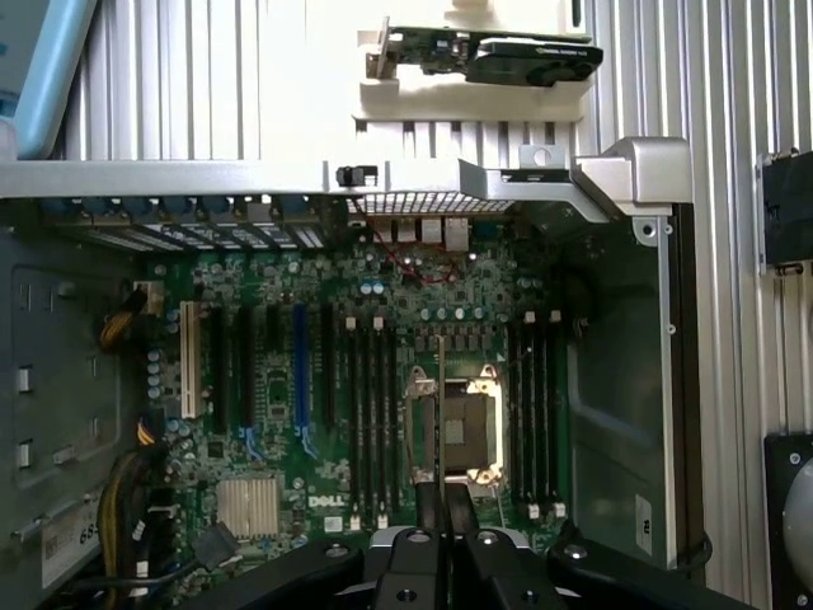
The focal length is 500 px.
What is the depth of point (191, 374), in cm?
36.6
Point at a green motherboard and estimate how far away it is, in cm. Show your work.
Pixel: (300, 365)
Edge pixels: (165, 427), (564, 377)
Size in the image = √((564 − 165)² + (427 − 377)²) = 402 px
Actual size ≈ 30.9 cm
Depth = focal length × actual size ÷ size in the image = 500 × 30.9 ÷ 402 = 38.4 cm
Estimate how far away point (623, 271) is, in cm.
29.8
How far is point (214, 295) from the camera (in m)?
0.38
